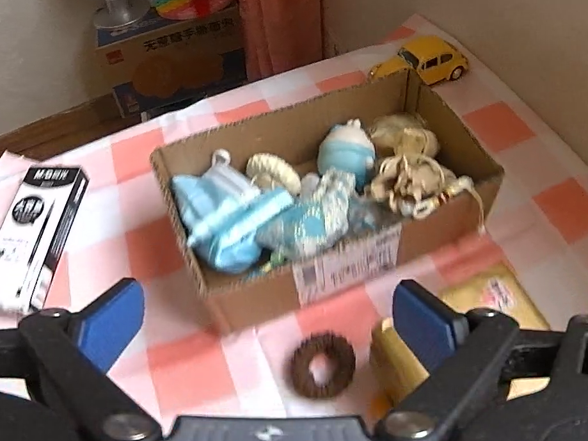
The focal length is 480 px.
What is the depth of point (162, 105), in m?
1.128
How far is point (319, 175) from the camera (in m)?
0.393
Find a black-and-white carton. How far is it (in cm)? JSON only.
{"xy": [31, 248], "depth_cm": 37.1}
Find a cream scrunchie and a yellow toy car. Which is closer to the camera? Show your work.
Cream scrunchie: pixel (274, 168), depth ≈ 36.4 cm
Yellow toy car: pixel (427, 59), depth ≈ 44.8 cm
Compare the depths: 36.4 < 44.8
Closer to the camera: cream scrunchie
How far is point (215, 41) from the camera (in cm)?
104.8
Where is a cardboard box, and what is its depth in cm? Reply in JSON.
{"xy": [439, 239], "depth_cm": 33.0}
